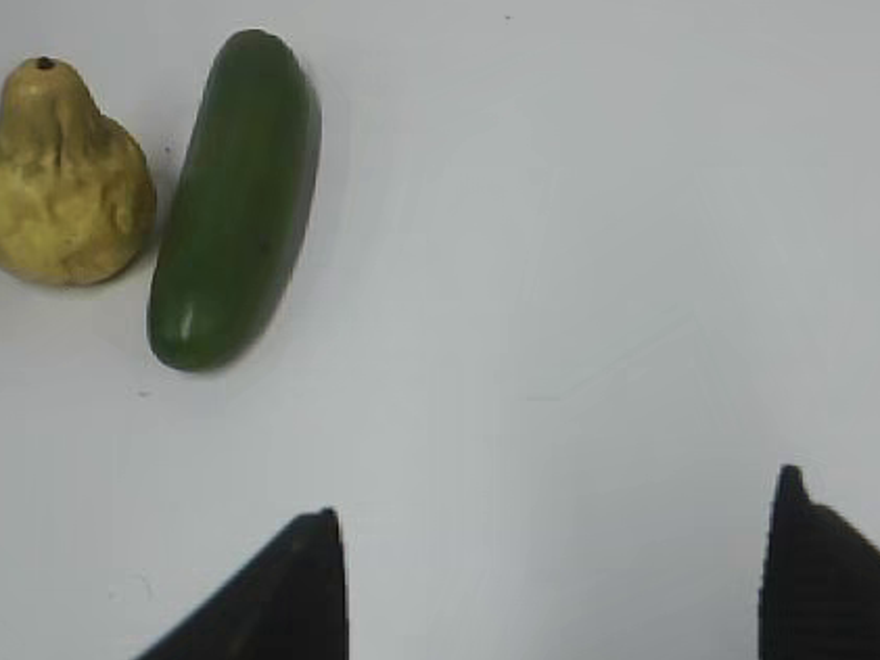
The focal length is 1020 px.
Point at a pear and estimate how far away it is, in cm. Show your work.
Position in the image: (53, 182)
Edges: (15, 274), (104, 113)
Apparent span = √((104 - 15)² + (274 - 113)²) = 184 px
True span ≈ 7.0 cm
Depth = focal length × true span / apparent span = 1020 × 7.0 / 184 = 38.8 cm
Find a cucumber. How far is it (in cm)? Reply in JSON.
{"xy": [237, 199], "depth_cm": 40.1}
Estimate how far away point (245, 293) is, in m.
0.390
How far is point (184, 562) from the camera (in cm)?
35.4
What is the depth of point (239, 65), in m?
0.445
